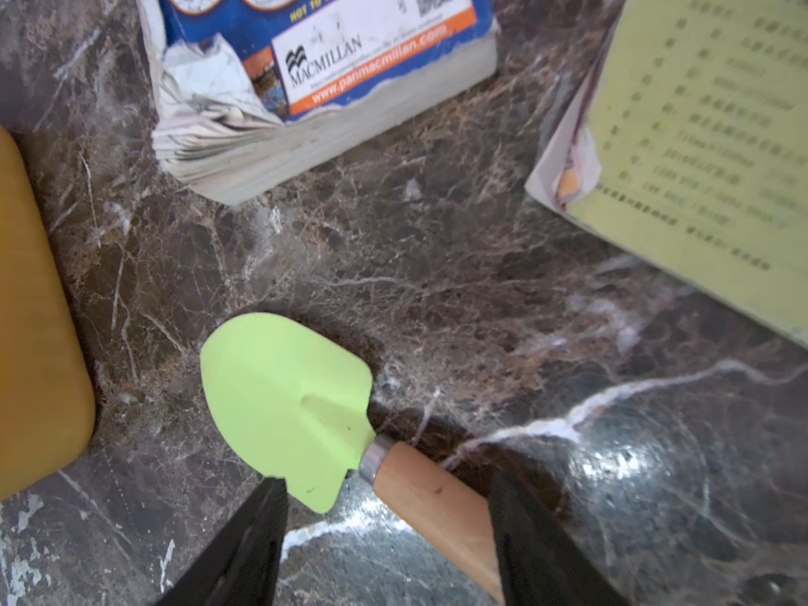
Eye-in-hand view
Input: So is the shallow yellow-orange plastic storage box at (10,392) closer to the fingertips, or the shovel?
Output: The shovel
